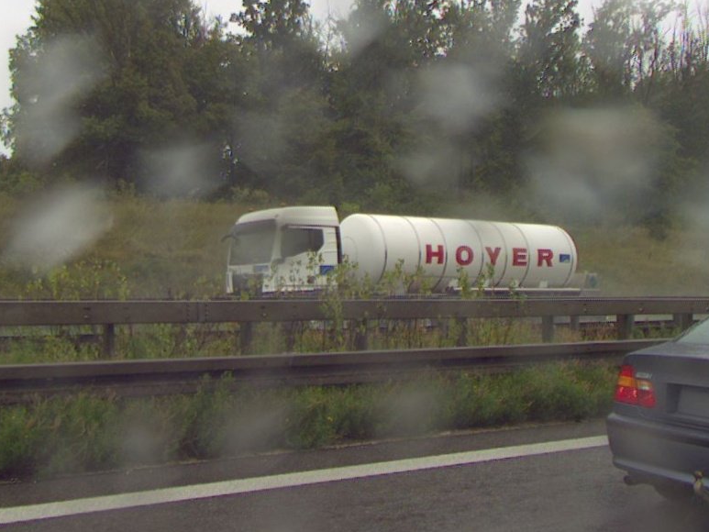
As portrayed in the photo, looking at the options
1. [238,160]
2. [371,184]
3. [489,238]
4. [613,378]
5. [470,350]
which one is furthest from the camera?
[238,160]

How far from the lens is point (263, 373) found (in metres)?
7.79

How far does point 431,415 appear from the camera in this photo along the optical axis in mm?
8776

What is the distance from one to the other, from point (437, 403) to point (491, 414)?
29.8 inches

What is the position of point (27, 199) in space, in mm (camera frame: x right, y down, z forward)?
(-14021, -2771, 37305)

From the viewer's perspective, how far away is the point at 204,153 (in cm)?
5734

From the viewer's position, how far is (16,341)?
8505mm

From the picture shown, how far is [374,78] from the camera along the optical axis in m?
65.9

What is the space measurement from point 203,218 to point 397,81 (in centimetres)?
2939

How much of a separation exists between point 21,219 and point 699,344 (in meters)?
33.4

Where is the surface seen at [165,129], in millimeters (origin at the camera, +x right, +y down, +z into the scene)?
(-12119, -8444, 56832)

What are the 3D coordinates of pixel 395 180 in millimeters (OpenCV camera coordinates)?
(2671, -5666, 62903)

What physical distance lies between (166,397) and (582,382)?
3.26 m

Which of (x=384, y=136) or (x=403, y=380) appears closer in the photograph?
(x=403, y=380)

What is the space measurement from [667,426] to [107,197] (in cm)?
3787

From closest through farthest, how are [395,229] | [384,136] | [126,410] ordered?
1. [126,410]
2. [395,229]
3. [384,136]

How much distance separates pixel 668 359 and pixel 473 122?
7861 cm

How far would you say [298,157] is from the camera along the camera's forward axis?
5737cm

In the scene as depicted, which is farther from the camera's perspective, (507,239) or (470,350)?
(507,239)

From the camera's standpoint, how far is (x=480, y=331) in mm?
10092

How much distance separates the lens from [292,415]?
7708mm

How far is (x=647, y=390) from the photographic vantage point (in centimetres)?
517

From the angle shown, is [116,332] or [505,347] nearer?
[116,332]
